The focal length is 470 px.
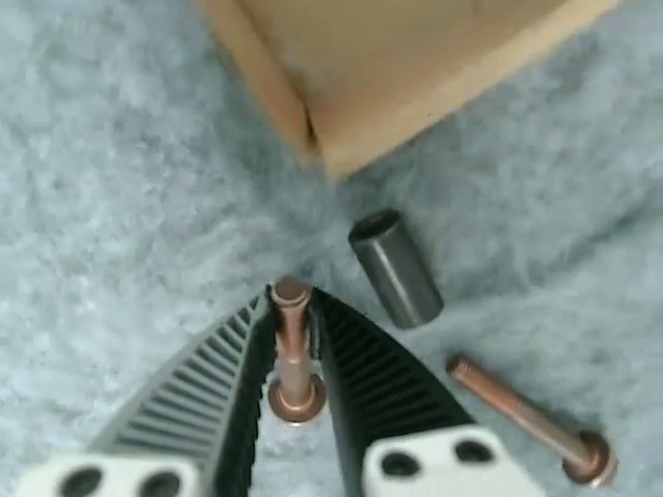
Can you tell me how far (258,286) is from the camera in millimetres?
160

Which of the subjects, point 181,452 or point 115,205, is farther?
point 115,205

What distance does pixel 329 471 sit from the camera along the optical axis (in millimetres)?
189

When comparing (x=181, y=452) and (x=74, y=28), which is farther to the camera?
(x=74, y=28)

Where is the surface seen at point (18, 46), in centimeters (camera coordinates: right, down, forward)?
(-9.0, -5.9, 13.4)

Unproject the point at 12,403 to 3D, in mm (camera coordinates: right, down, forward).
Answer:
(-123, 59, 181)

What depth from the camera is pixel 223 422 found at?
3.30 inches

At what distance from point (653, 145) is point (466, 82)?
0.261 feet

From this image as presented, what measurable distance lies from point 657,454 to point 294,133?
0.618 ft

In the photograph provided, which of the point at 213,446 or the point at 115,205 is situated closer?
the point at 213,446

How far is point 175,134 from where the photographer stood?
5.59 inches

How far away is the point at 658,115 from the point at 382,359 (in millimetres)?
111

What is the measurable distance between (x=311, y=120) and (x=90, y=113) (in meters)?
0.07

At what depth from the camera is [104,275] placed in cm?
16.0

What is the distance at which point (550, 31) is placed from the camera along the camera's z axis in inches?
3.68

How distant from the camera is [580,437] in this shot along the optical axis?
17.9 cm

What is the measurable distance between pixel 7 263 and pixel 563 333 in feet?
0.63

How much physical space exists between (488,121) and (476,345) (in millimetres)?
77

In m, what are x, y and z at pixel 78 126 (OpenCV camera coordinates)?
(-0.076, -0.038, 0.142)

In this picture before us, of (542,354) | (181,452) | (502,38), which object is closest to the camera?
(181,452)

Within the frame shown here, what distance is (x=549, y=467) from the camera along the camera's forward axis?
0.19 meters

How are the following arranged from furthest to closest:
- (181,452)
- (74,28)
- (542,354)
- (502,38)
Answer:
(542,354)
(74,28)
(502,38)
(181,452)

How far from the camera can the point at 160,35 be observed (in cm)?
13.2
